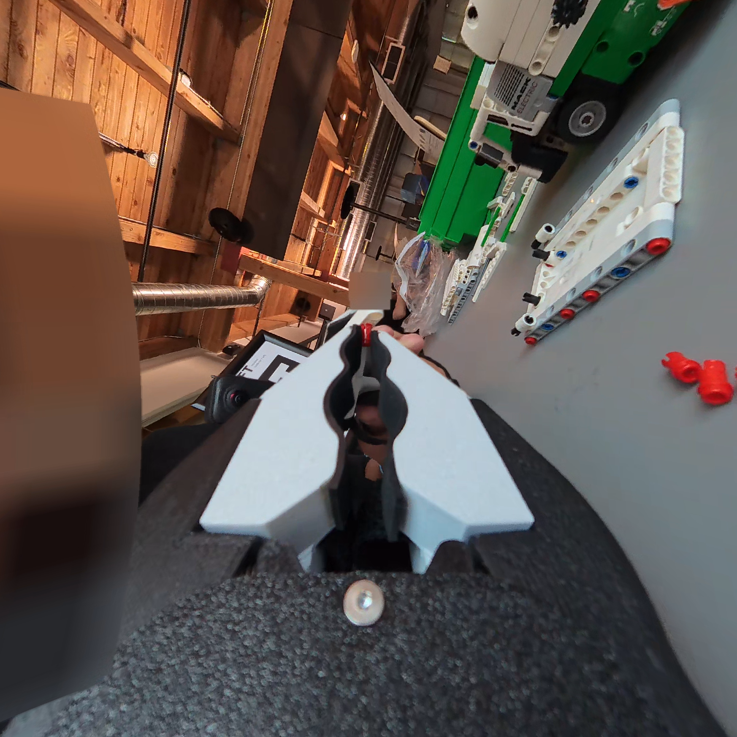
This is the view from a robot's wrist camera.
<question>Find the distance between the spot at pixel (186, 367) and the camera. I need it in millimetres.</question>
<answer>From where the picture was taken, the spot at pixel (186, 367) is about 3672 mm away.</answer>
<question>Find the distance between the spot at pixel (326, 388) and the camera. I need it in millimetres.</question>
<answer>From where the picture was taken, the spot at pixel (326, 388) is about 99 mm away.</answer>
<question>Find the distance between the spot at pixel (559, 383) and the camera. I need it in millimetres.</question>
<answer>From where the picture was taken, the spot at pixel (559, 383) is about 153 mm away.</answer>
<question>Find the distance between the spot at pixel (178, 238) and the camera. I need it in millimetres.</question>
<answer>From where the picture was taken, the spot at pixel (178, 238) is about 3457 mm away.</answer>
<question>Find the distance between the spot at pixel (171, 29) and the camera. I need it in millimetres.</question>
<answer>From where the picture was taken, the spot at pixel (171, 29) is about 2862 mm away.</answer>
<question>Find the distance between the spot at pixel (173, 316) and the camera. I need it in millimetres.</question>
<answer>From where the picture was taken, the spot at pixel (173, 316) is about 4033 mm away.</answer>
